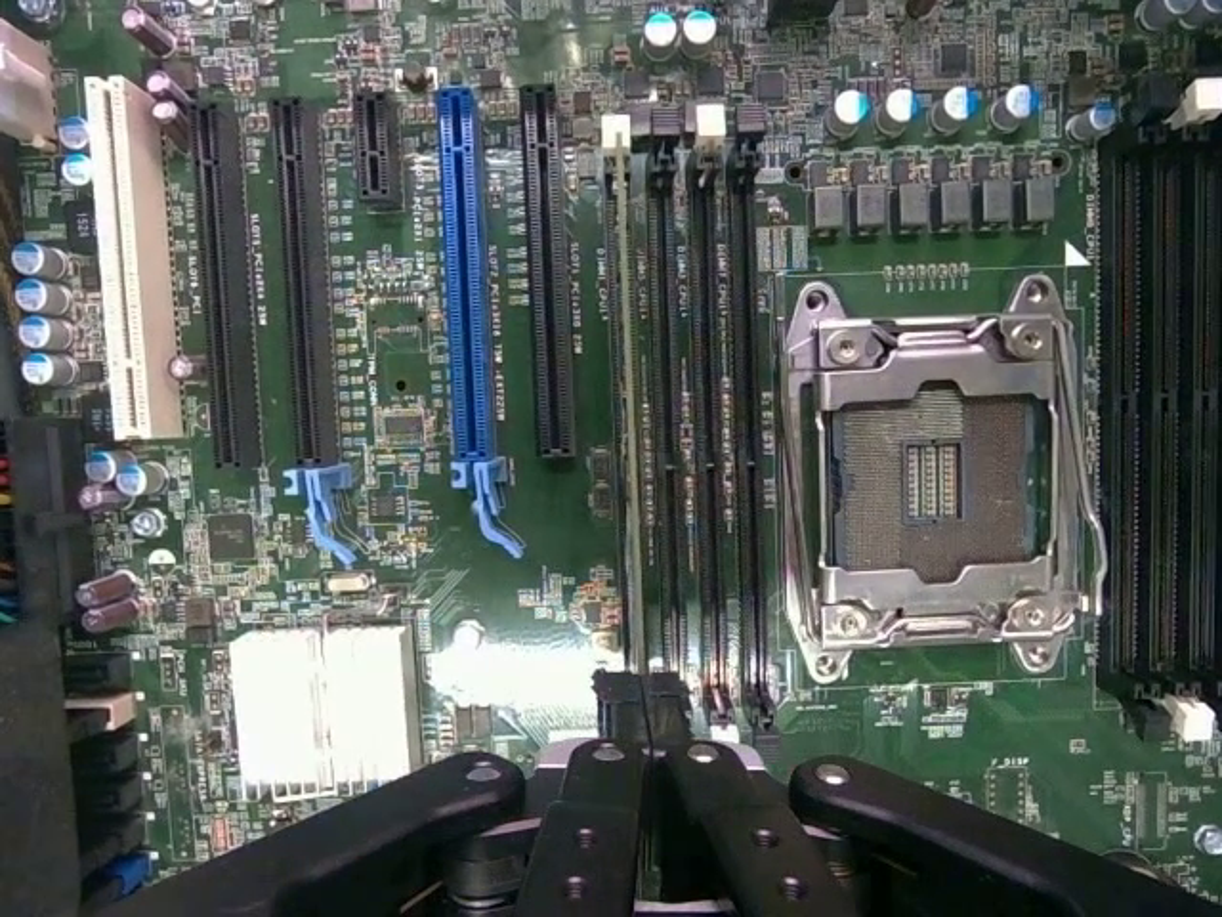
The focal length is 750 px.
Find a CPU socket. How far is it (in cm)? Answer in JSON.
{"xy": [936, 478], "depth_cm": 19.2}
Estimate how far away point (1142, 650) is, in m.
0.193
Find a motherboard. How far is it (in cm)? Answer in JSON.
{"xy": [482, 354], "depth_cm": 18.6}
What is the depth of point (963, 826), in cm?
8.8
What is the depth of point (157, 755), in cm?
20.2
